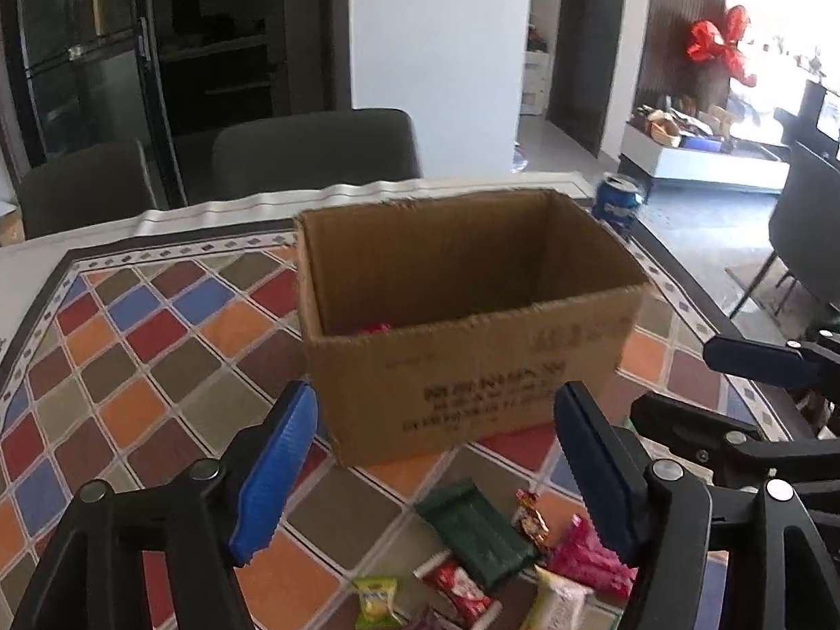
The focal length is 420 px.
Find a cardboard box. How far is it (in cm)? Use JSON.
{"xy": [509, 296], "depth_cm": 42.5}
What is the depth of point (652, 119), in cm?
202.4
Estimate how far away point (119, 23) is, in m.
2.052
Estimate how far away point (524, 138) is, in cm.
298.6
